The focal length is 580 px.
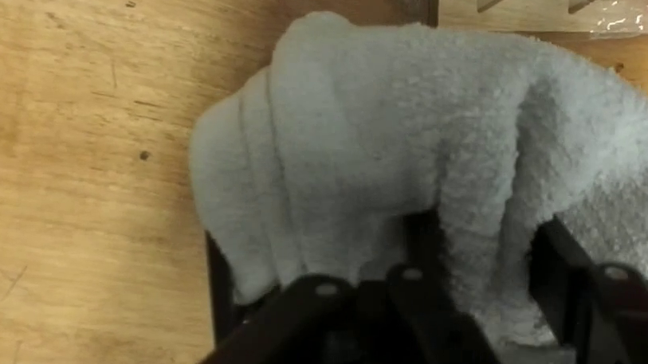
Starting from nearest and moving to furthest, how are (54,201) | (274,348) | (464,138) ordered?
(274,348) → (464,138) → (54,201)

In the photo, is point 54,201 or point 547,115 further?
point 54,201

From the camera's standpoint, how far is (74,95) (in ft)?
0.885

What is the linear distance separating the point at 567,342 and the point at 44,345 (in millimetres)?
252

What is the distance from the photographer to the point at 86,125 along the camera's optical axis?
274 millimetres

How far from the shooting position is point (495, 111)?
0.469 feet

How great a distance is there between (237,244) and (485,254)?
6.9cm

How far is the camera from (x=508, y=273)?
15.3 centimetres

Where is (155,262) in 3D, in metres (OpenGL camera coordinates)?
(-0.081, -0.039, -0.293)

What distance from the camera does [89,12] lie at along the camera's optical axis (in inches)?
10.34

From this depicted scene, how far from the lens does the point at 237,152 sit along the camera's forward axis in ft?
0.551

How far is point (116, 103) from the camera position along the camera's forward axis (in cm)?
27.3

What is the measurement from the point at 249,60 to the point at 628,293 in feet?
0.673

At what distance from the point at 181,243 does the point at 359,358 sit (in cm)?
19.0

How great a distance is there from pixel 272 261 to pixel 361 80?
0.186 feet

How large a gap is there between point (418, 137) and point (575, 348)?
2.45 inches

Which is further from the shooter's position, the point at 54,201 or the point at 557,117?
the point at 54,201

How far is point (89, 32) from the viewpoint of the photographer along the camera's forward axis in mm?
265

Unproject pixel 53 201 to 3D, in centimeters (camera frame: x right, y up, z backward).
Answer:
(-12.3, -0.9, -27.9)

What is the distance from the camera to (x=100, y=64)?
26.9 cm

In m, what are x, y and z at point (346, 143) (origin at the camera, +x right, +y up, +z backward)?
(0.006, 0.010, -0.152)

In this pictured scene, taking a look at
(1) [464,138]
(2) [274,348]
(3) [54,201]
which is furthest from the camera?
(3) [54,201]
